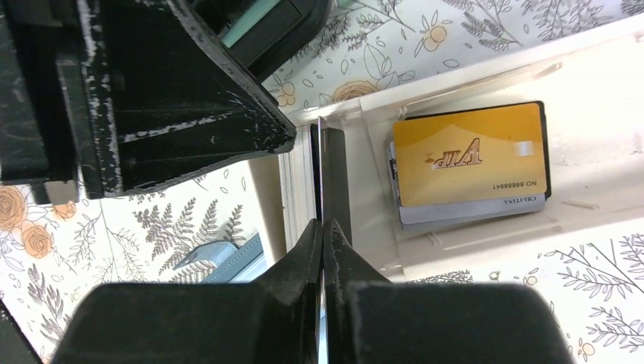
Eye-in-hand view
The range from the camera to point (450, 62) is 216 mm.
The actual distance between point (430, 20) and point (86, 70) is close to 203 mm.
Point (371, 135) and point (586, 78) are 136 mm apart.
The actual distance between point (250, 64) and point (450, 62) is close to 130 mm.
Comparing point (86, 70) with point (430, 20), the nearer to the camera is point (86, 70).
